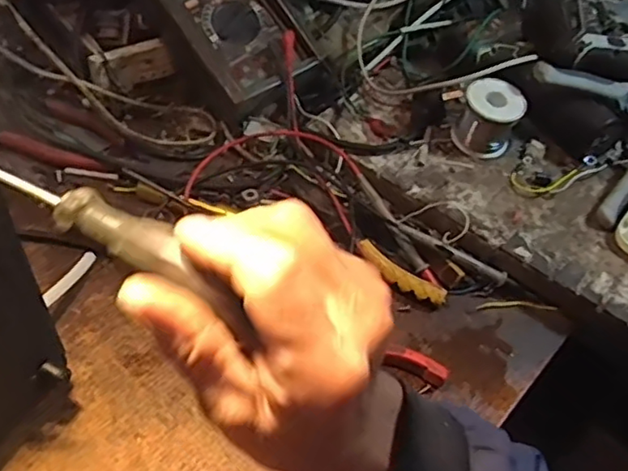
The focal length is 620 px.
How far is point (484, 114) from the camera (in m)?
0.540
